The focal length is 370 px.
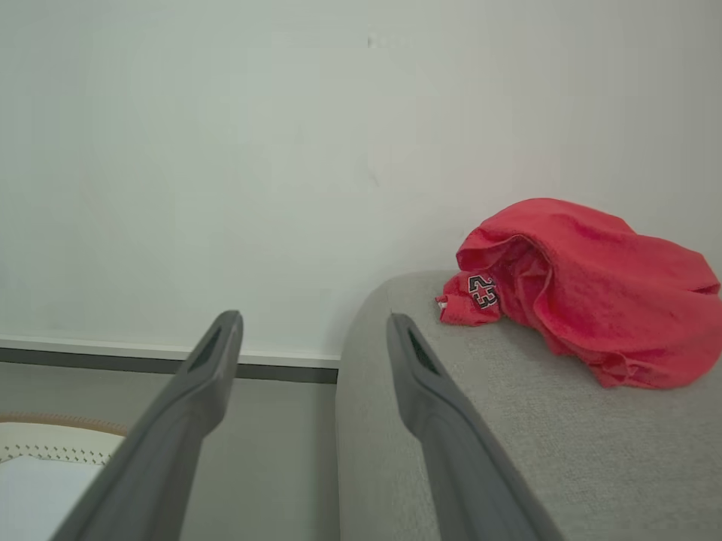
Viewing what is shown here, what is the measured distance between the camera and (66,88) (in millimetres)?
468

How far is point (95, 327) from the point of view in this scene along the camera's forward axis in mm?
639

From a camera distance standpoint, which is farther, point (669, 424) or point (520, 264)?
point (520, 264)

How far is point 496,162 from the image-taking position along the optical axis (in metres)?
0.583

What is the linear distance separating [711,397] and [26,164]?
2.757ft

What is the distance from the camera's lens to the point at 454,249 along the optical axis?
64.1cm

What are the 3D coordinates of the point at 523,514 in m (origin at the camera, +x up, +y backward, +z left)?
(-0.037, -0.054, -0.024)

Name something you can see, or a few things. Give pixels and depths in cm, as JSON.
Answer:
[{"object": "jersey", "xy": [590, 285], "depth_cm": 30.1}, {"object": "sofa", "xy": [552, 450], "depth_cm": 24.5}]

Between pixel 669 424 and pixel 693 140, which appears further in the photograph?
pixel 693 140

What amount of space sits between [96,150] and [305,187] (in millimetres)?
314

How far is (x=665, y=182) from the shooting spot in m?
0.621

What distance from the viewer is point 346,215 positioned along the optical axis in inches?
23.39

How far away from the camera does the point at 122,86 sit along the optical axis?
1.568 feet

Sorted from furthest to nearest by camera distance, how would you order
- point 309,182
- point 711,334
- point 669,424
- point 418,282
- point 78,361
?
point 78,361 → point 309,182 → point 418,282 → point 711,334 → point 669,424

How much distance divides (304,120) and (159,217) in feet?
0.907

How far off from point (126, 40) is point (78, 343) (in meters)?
0.540

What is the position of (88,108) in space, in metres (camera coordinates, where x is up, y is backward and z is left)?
(0.231, -0.483, 0.383)

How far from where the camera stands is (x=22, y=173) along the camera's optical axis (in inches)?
19.95
